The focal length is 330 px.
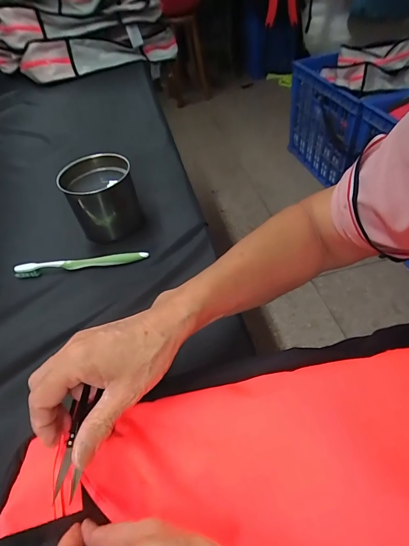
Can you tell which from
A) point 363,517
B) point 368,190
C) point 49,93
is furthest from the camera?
point 49,93

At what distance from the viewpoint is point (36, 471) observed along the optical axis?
263 millimetres

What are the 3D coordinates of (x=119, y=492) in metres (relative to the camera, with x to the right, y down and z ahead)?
(-0.066, 0.170, 0.256)

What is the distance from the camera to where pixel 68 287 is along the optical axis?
0.459m

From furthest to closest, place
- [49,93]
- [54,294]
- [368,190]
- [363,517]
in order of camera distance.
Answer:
[49,93] > [54,294] > [368,190] > [363,517]

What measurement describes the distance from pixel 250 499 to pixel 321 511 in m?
0.050

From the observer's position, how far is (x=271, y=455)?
257mm

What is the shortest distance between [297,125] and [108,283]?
199.7cm

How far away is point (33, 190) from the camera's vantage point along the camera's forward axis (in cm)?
71.0

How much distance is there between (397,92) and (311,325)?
3.526 ft

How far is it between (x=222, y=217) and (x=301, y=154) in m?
0.731

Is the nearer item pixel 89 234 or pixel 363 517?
pixel 363 517

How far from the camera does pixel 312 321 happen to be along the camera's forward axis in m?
1.265

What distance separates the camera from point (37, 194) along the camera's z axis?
2.351 feet

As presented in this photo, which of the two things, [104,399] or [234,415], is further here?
[234,415]

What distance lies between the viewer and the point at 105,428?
0.797ft

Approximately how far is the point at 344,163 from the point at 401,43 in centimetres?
55.9

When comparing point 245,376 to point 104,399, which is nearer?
point 104,399

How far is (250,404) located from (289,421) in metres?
0.033

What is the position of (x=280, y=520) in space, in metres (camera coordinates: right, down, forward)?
(0.055, 0.178, 0.237)

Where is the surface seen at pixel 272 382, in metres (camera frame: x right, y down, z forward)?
(0.061, 0.098, 0.294)

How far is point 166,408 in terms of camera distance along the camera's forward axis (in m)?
0.287

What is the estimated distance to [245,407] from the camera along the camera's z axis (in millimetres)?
278
